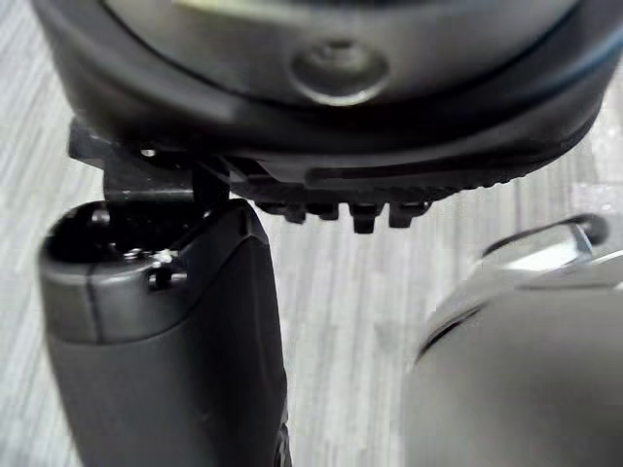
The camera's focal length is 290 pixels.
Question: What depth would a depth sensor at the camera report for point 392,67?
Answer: 4.0 centimeters

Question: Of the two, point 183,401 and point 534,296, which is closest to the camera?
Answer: point 183,401

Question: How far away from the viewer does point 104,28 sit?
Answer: 3.7 centimeters

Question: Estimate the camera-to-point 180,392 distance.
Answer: 4.8 centimeters

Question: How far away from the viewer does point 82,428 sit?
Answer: 4.7 centimeters

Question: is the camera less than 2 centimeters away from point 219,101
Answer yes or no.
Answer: no

